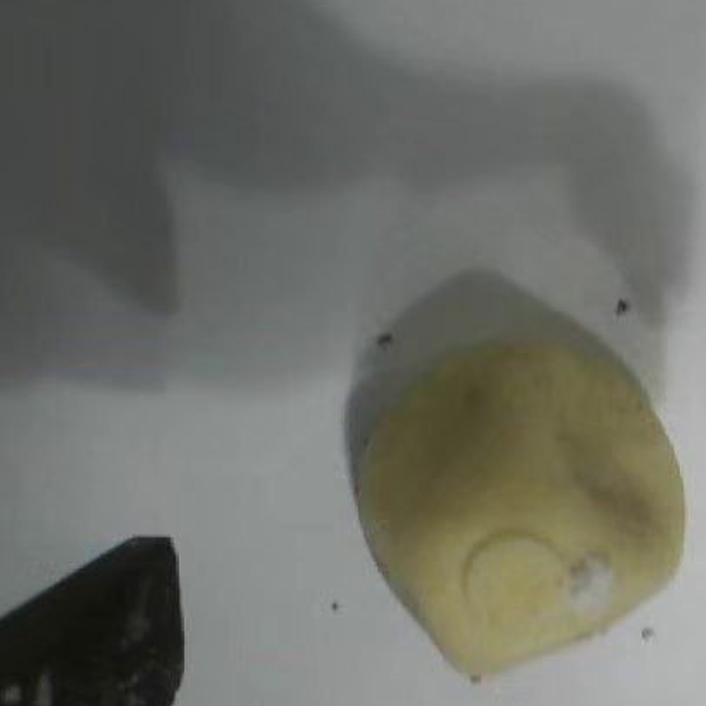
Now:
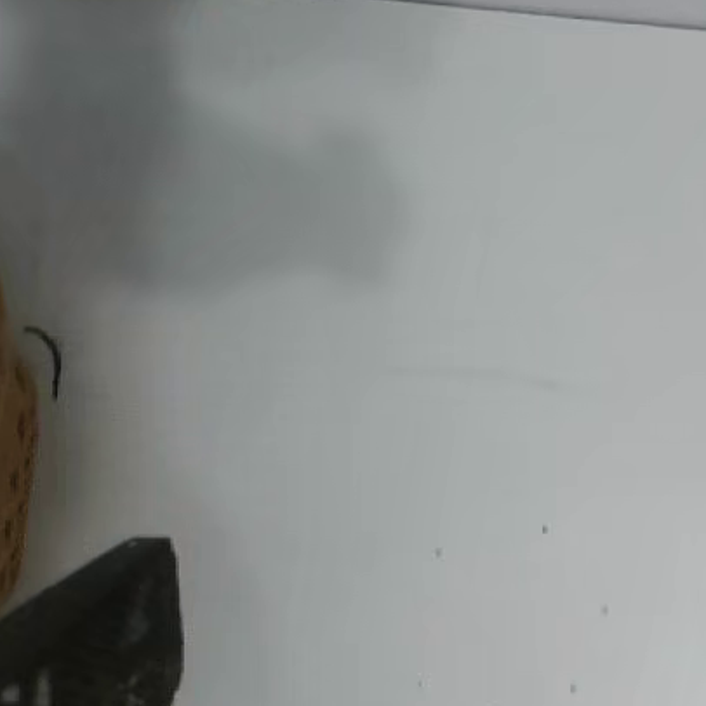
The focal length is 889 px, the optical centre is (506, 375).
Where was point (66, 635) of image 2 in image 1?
on the gripper
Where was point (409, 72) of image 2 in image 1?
out of view
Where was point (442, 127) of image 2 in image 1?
out of view
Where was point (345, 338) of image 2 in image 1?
out of view
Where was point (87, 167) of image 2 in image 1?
out of view
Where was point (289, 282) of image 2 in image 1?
out of view
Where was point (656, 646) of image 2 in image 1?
out of view
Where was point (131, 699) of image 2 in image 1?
on the gripper
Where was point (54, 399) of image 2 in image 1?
out of view
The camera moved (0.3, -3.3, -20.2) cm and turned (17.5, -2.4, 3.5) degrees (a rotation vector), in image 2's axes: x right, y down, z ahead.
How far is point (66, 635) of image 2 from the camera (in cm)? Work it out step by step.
Match in image 1: it moves with the camera, so can't triangulate
Estimated depth ≈ 9.1 cm
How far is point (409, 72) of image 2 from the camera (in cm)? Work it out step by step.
Match in image 1: out of view, so can't triangulate
Estimated depth ≈ 41.1 cm
